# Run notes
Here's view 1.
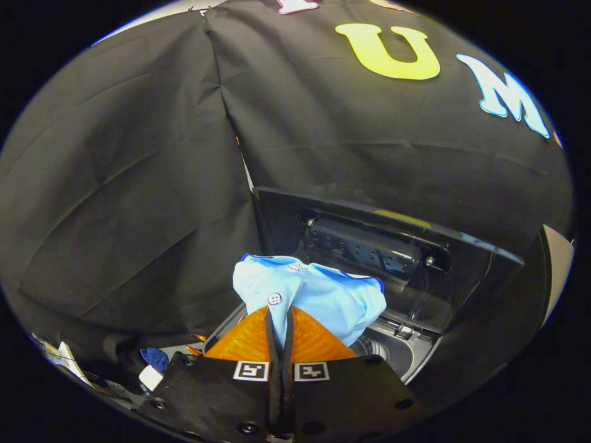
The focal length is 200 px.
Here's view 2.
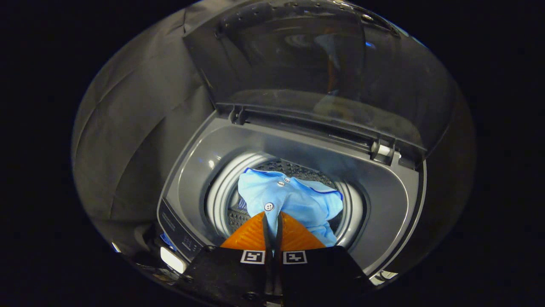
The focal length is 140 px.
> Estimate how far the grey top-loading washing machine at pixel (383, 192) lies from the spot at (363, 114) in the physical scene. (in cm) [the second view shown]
12.2 centimetres
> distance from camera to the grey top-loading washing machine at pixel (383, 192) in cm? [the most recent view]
14.7 centimetres
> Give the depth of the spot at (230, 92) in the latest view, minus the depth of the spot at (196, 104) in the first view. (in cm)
-32.8 centimetres
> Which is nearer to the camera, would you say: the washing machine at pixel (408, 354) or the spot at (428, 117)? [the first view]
The washing machine at pixel (408, 354)
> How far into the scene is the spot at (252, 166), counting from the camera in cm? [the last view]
29.2 centimetres
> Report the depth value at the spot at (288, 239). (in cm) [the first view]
34.3 centimetres
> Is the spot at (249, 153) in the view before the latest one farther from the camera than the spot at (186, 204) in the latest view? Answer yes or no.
Yes
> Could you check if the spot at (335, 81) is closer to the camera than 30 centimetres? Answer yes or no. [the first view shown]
No
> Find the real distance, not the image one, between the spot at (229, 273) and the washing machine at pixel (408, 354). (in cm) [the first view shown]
76.3 centimetres
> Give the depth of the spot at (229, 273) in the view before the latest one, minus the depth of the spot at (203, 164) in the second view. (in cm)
57.2 centimetres
